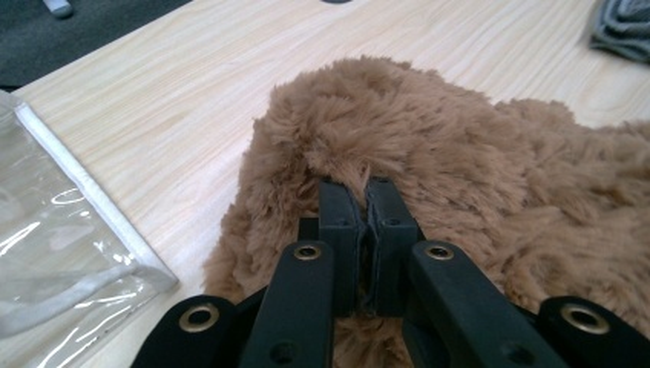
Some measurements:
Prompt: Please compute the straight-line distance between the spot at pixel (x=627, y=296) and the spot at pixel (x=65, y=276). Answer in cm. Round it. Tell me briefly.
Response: About 28 centimeters.

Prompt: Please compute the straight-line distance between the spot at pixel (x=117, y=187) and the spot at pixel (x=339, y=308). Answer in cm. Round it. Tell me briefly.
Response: About 21 centimeters.

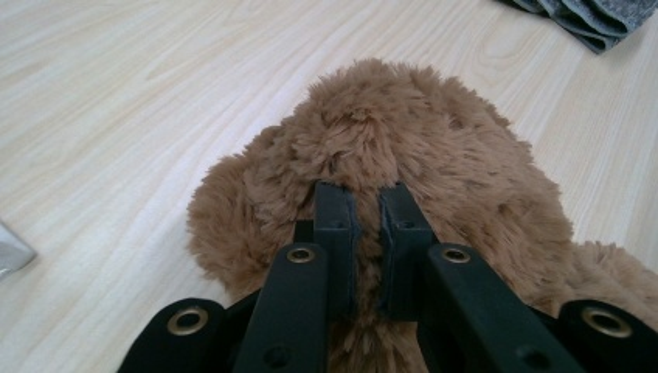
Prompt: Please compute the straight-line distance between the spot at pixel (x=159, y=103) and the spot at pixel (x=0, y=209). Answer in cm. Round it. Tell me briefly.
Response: About 10 centimeters.

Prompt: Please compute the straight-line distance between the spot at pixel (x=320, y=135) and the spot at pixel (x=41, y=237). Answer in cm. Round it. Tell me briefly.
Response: About 17 centimeters.

